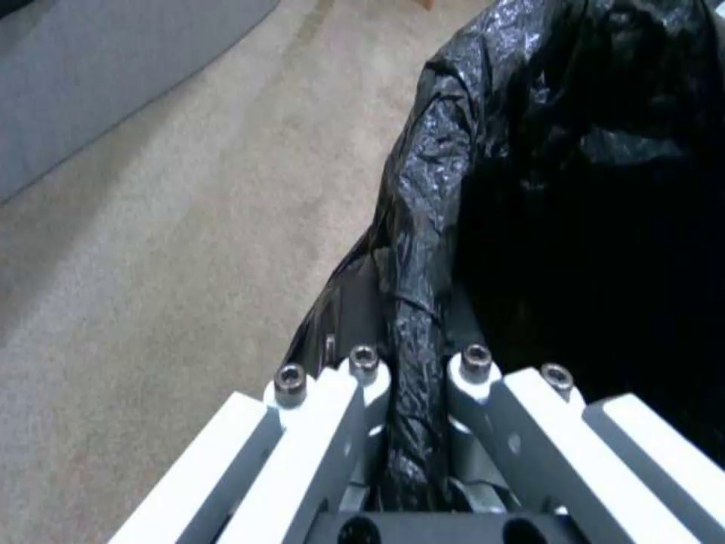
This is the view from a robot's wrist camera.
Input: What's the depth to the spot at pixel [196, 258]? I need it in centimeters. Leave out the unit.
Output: 52.3
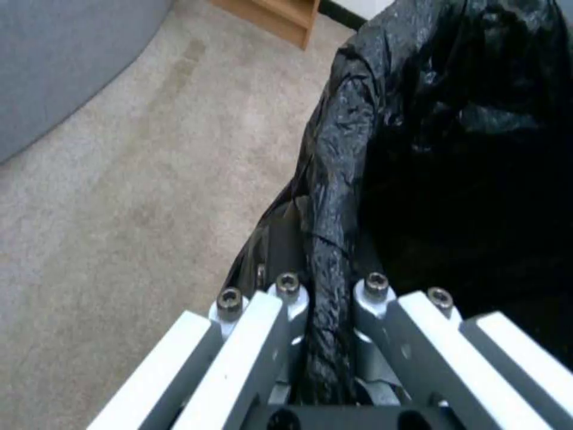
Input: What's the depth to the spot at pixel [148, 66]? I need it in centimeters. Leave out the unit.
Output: 66.9
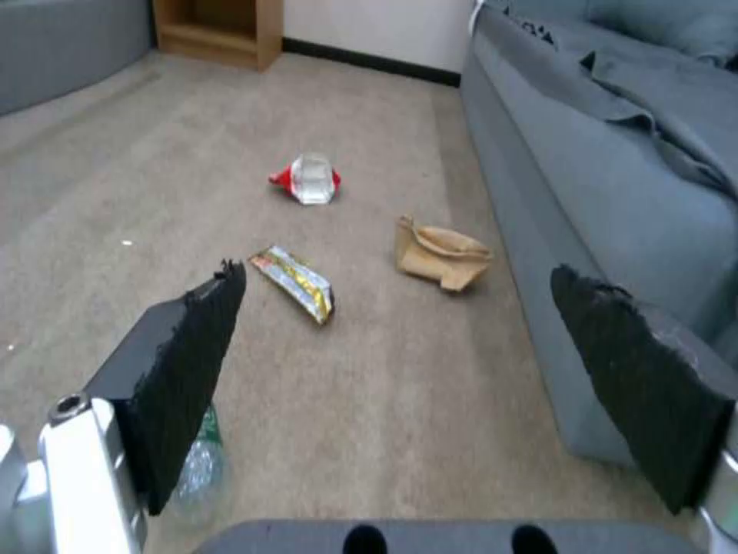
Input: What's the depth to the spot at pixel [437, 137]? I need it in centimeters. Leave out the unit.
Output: 124.7
